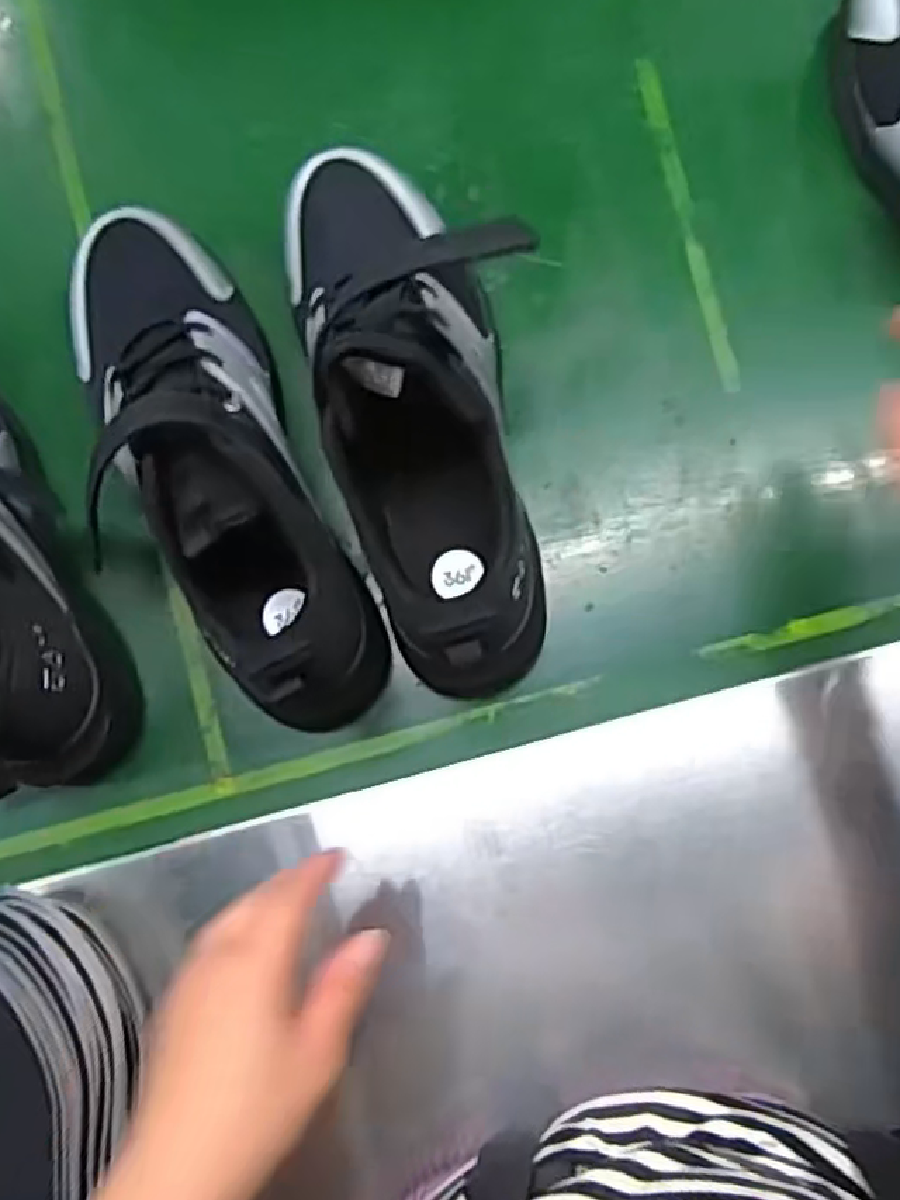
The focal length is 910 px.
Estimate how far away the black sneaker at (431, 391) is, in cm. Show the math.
Edges: (406, 179), (424, 685)
Actual size parallel to the image plane ~ 24.6 cm
Apparent size = sqrt((424 - 406)**2 + (685 - 179)**2) = 506 px
Distance = focal length * actual size / apparent size = 910 * 24.6 / 506 = 44.2 cm
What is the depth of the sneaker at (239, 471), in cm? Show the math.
Edges: (98, 216), (314, 731)
Actual size parallel to the image plane ~ 27.7 cm
Apparent size = sqrt((314 - 98)**2 + (731 - 216)**2) = 558 px
Distance = focal length * actual size / apparent size = 910 * 27.7 / 558 = 45.2 cm
